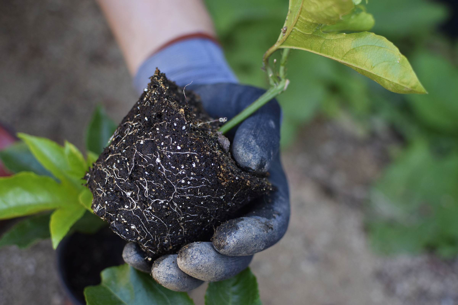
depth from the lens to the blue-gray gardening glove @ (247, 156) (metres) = 0.22
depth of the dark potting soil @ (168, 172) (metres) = 0.21
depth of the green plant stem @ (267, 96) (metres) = 0.23
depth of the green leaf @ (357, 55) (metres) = 0.19
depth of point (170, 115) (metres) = 0.22
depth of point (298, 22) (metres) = 0.19
